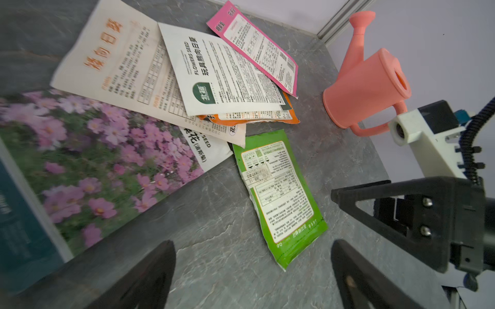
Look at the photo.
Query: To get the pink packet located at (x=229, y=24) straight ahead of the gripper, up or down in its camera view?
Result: up
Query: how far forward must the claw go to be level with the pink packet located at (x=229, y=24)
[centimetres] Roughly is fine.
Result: 27
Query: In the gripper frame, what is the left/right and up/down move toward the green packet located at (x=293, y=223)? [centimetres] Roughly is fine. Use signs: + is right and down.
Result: 5, 8
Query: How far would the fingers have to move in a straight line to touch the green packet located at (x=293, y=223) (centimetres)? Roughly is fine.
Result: 14
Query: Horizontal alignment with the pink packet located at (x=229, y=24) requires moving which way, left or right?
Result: left
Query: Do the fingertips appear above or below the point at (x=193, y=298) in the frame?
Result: above
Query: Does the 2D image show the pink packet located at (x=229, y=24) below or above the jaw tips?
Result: above
